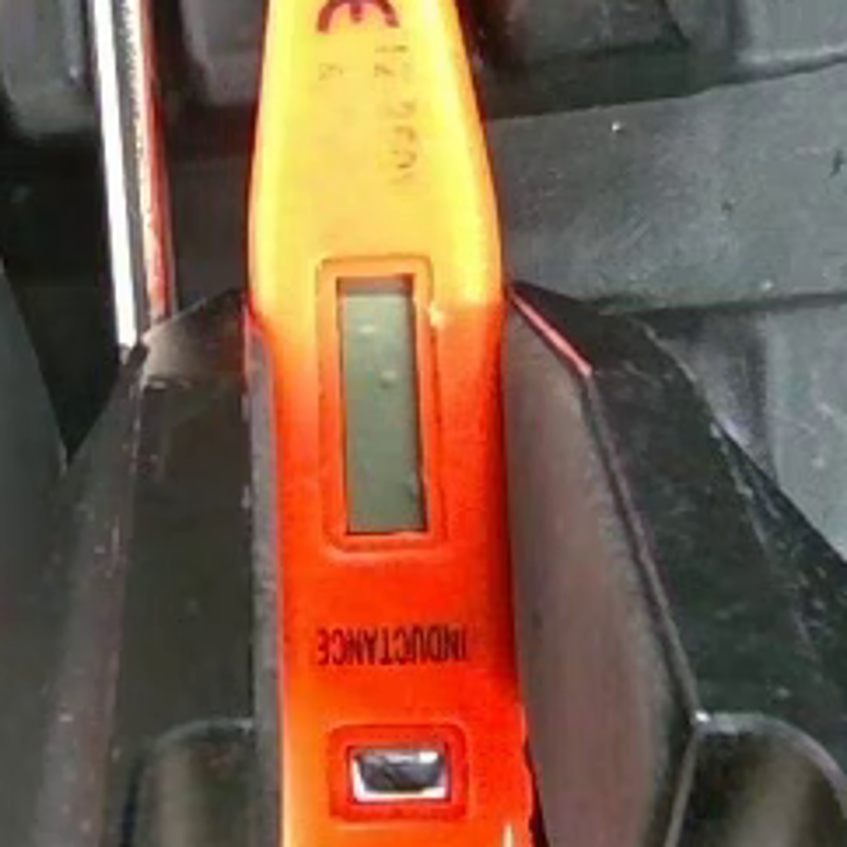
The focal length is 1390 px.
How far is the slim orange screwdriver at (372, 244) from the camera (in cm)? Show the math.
Physical size ≈ 1.7 cm
Endpoints: (251, 249), (499, 239)
Apparent size = √((499 − 251)² + (249 − 239)²) = 248 px
Depth = focal length × physical size / apparent size = 1390 × 1.7 / 248 = 9.5 cm
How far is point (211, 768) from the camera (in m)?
0.060
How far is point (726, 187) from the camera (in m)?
0.108
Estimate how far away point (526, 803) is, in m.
0.089
